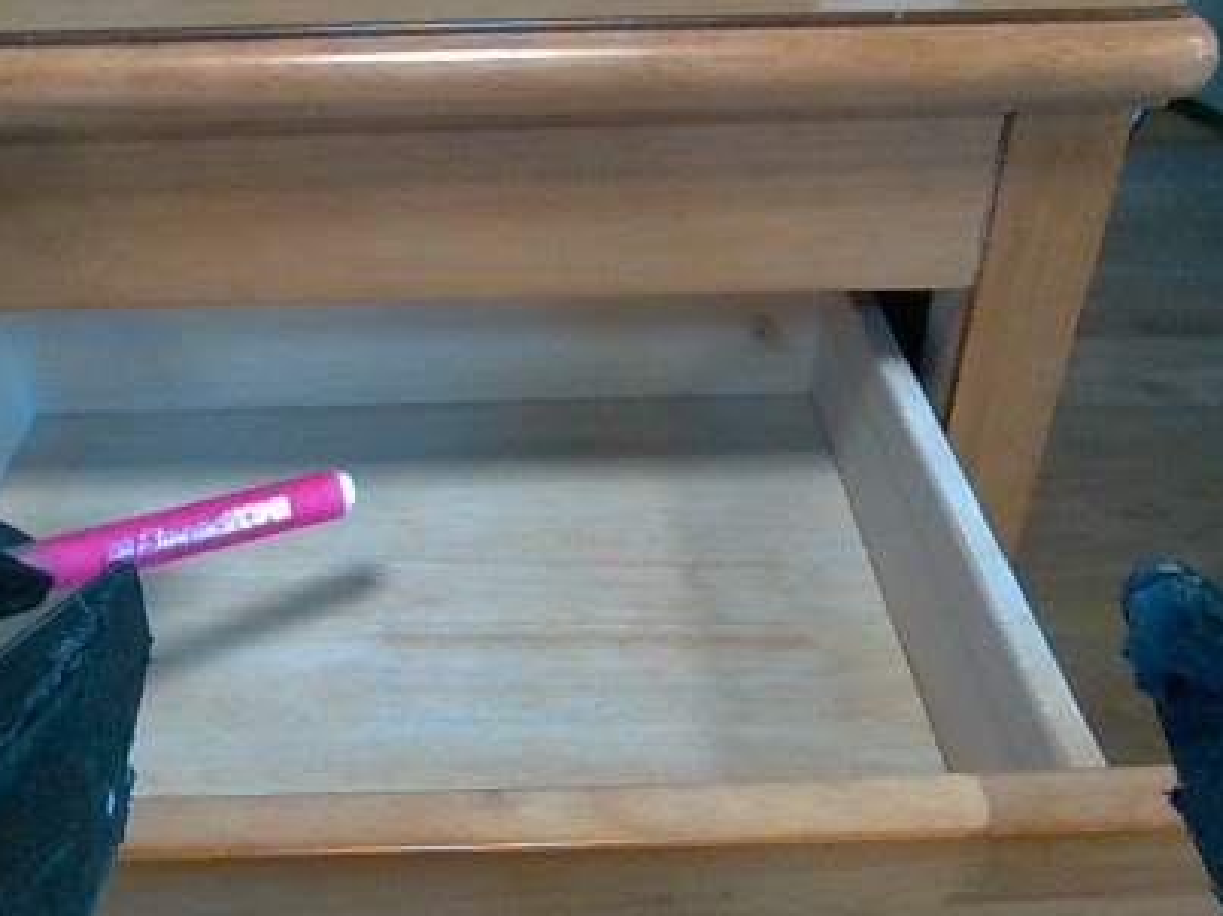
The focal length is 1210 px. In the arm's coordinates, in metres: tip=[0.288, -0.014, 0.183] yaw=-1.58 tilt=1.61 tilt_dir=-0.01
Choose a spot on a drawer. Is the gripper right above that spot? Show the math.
Drawer: at (465, 811)
Going straight down, the gripper lands: below the picture
Gap right in the picture ≈ -0.024 m
Gap up in the picture ≈ 0.083 m
Picture right, in the arm's axes = (cos(yaw), sin(yaw)) = (cos(-1.58), sin(-1.58)) = (-0.009, -1.000)
Picture up, in the arm's axes = (-sin(yaw), cos(yaw)) = (1.000, -0.009)
Move = gap right × picture right + gap up × picture up = -0.024 × (-0.009, -1.000) + 0.083 × (1.000, -0.009) = (0.083, 0.023) m
New position = tip + move = (0.288, -0.014) + (0.083, 0.023) = (0.371, 0.009) m
Length of the move = √(0.083² + 0.023²) = 0.086 m
Lined up (within 0.02 m)? 0.086 ≥ 0.02, so no
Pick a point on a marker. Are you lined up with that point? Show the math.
Marker: at (192, 532)
Going straight down, the gripper lands: below the picture
Gap right in the picture ≈ -0.111 m
Gap up in the picture ≈ 0.203 m
Picture right, in the arm's axes = (cos(yaw), sin(yaw)) = (cos(-1.58), sin(-1.58)) = (-0.009, -1.000)
Picture up, in the arm's axes = (-sin(yaw), cos(yaw)) = (1.000, -0.009)
Move = gap right × picture right + gap up × picture up = -0.111 × (-0.009, -1.000) + 0.203 × (1.000, -0.009) = (0.204, 0.109) m
New position = tip + move = (0.288, -0.014) + (0.204, 0.109) = (0.492, 0.095) m
Length of the move = √(0.204² + 0.109²) = 0.231 m
Lined up (within 0.02 m)? 0.231 ≥ 0.02, so no
